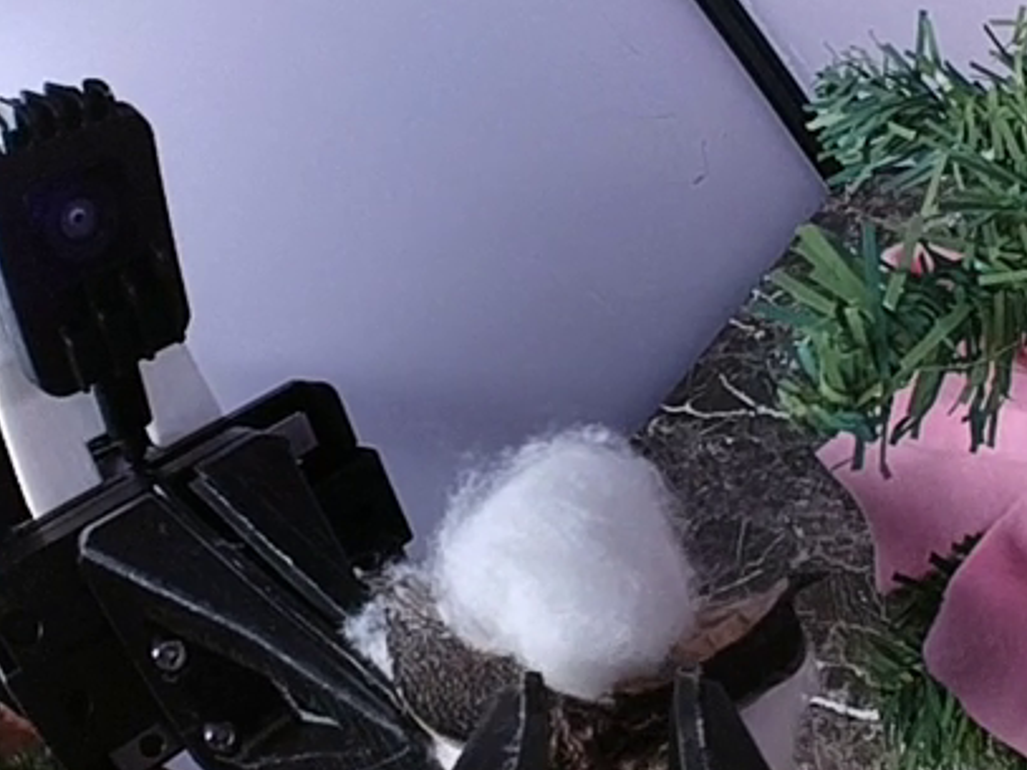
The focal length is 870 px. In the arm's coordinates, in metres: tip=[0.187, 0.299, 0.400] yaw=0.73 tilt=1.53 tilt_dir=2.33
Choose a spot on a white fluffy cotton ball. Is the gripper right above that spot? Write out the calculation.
White fluffy cotton ball: at (558, 566)
Going straight down, the gripper lands at: (608, 718)
Offset right in the picture ≈ 0.002 m
Offset up in the picture ≈ 0.014 m
Picture right, in the arm's axes = (cos(yaw), sin(yaw)) = (cos(0.73), sin(0.73)) = (0.745, 0.667)
Picture up, in the arm's axes = (-sin(yaw), cos(yaw)) = (-0.667, 0.745)
Move = offset right · picture right + offset up · picture up = 0.002 · (0.745, 0.667) + 0.014 · (-0.667, 0.745) = (-0.008, 0.012) m
Target = tip + move = (0.187, 0.299) + (-0.008, 0.012) = (0.179, 0.311) m
Distance to move = √((-0.008)² + 0.012²) = 0.014 m
Lined up (within 0.02 m)? 0.014 < 0.02, so yes
